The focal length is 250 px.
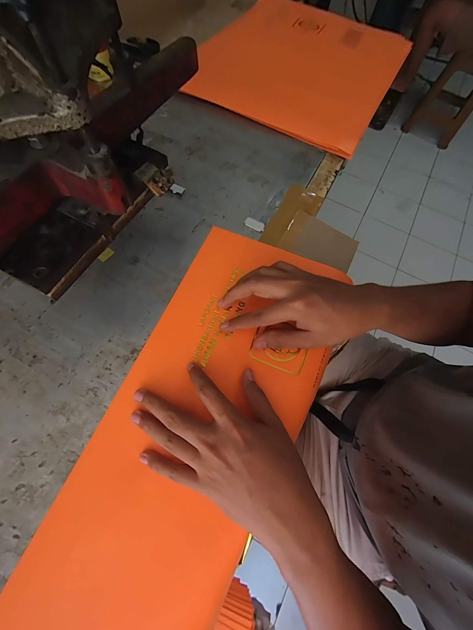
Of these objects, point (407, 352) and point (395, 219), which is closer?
point (407, 352)

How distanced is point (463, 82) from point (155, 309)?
286.3 cm

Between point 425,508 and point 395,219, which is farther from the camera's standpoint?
point 395,219

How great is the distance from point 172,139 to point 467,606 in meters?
0.648

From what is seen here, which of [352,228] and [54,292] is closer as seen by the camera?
[54,292]

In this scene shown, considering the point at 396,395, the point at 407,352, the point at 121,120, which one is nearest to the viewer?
the point at 121,120

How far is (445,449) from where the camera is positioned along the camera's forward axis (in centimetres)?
24.7

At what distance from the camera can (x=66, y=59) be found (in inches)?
7.10

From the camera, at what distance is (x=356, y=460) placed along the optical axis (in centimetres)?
37.4

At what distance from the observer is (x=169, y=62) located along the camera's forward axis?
294 mm

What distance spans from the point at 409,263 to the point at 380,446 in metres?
1.722

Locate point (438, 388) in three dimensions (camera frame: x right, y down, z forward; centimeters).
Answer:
(23.3, 8.5, 28.6)

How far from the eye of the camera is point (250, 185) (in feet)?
1.323

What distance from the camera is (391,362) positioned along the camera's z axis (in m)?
0.484

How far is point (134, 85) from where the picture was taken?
261 millimetres

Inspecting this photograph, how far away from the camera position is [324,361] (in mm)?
315

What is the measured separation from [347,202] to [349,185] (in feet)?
0.563

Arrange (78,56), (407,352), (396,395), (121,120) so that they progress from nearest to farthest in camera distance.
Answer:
(78,56) < (121,120) < (396,395) < (407,352)

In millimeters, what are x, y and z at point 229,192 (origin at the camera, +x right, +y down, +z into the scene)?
(-11, -195, 392)

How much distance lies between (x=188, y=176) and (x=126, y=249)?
0.166 metres

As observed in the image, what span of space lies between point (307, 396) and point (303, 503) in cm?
11.8

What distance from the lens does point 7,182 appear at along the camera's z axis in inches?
7.86

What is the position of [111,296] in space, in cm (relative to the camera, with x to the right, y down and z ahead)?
(-15.8, -2.4, 31.3)
